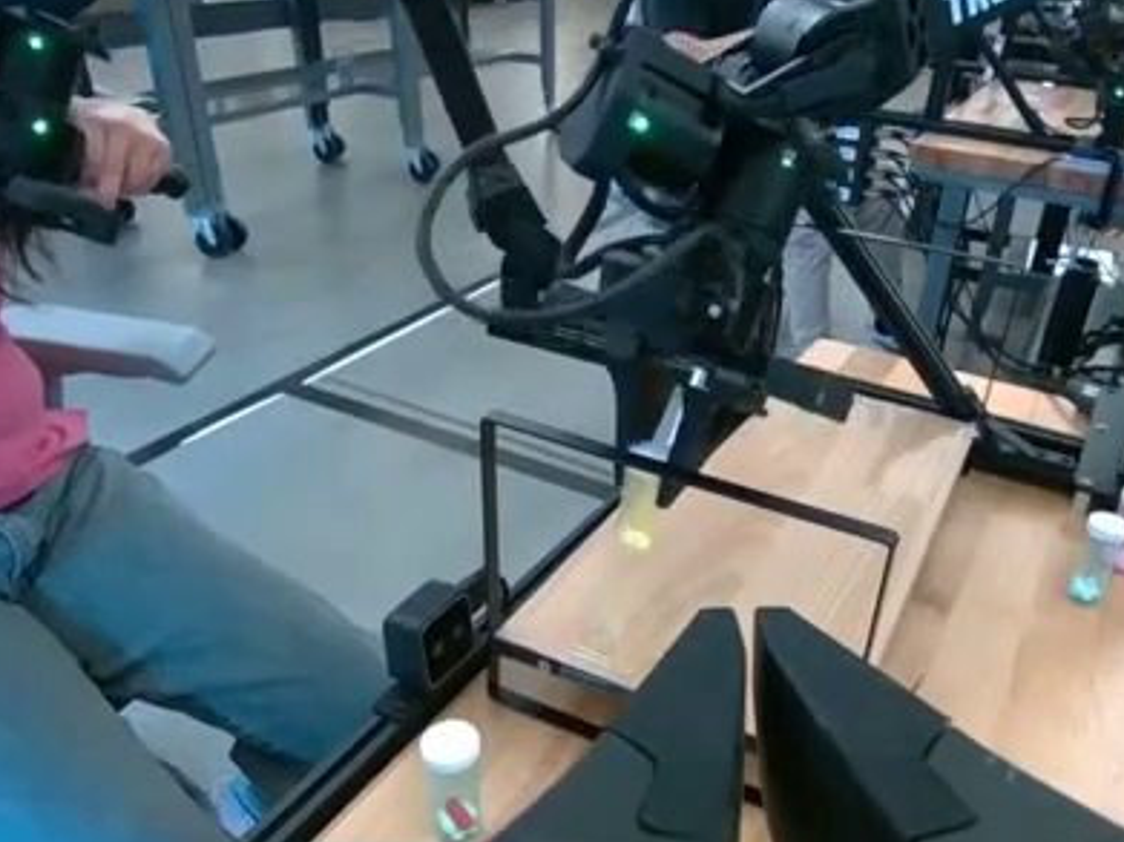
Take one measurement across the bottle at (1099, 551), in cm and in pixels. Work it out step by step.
Real size ≈ 6.5 cm
Endpoints: (1083, 601), (1112, 516)
Size in the image = √((1112 - 1083)² + (601 - 516)²) = 90 px
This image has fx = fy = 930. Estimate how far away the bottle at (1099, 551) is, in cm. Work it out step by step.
Distance from the camera = focal length · real size / size in the image = 930 · 6.5 / 90 = 67.2 cm
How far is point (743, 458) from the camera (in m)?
0.700
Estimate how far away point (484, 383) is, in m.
2.882
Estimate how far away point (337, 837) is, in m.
0.458
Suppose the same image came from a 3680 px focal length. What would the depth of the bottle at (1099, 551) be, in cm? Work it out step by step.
Distance from the camera = focal length · real size / size in the image = 3680 · 6.5 / 90 = 265.8 cm
